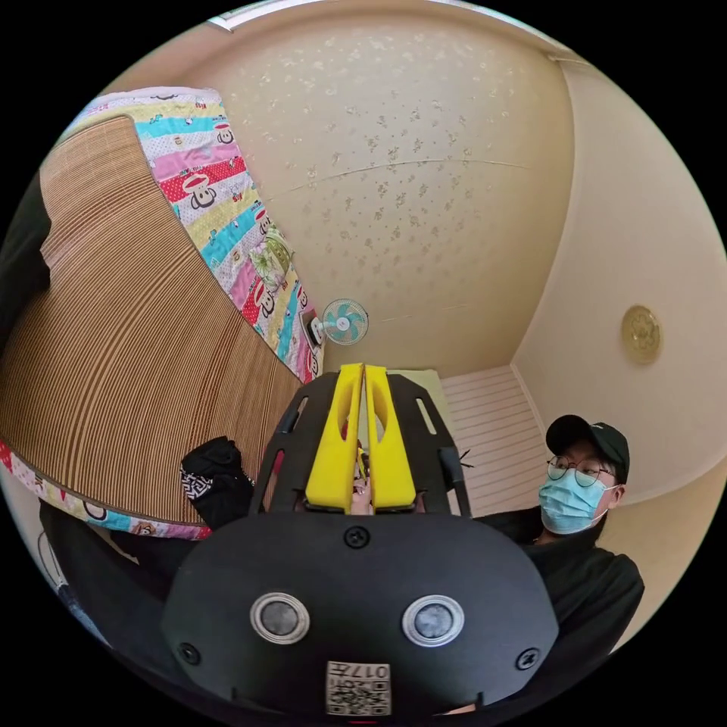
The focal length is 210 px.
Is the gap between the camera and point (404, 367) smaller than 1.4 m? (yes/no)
no
